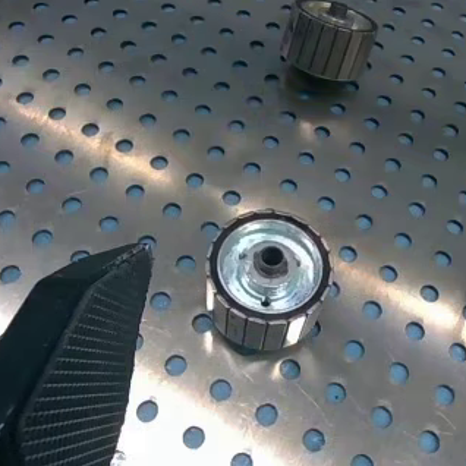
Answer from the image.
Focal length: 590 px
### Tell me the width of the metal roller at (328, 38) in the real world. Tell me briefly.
36 mm, roughly.

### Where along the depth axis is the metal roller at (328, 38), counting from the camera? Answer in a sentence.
I'd say 243 mm.

